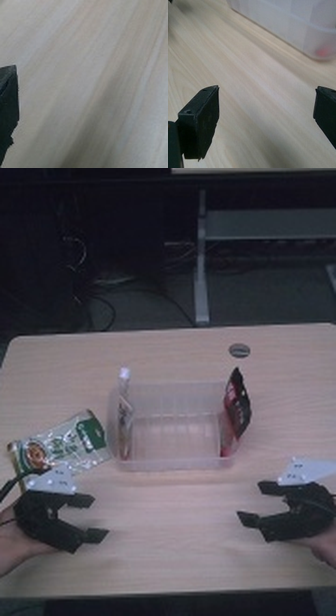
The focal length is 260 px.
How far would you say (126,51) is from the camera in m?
0.16

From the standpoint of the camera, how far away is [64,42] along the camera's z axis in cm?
15.6

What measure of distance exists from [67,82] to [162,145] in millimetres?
62

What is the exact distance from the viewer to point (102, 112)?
0.476 ft

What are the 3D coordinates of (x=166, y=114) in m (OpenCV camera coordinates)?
(0.047, 0.017, 0.151)

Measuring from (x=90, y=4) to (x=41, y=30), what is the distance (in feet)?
0.13

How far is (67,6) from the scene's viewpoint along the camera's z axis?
0.17m

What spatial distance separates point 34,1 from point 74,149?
0.308ft

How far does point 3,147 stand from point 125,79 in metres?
0.09

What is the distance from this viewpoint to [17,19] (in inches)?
6.13

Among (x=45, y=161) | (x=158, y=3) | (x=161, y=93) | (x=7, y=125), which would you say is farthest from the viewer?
(x=158, y=3)

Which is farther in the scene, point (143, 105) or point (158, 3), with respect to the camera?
point (158, 3)

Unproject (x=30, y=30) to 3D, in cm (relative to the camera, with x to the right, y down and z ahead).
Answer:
(-3.2, -3.2, 15.5)

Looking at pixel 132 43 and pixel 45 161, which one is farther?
pixel 132 43

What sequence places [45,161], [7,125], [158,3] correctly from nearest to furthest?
1. [7,125]
2. [45,161]
3. [158,3]

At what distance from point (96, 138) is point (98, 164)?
0.043 feet

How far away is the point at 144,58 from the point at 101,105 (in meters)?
0.04

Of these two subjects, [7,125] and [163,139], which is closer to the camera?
[7,125]

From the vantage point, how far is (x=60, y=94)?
14.4 centimetres

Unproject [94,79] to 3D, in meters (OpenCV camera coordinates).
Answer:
(0.006, -0.003, 0.151)

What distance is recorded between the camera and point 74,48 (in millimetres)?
156

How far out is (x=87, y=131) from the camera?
0.14 metres

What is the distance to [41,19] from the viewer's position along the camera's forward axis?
0.16 meters
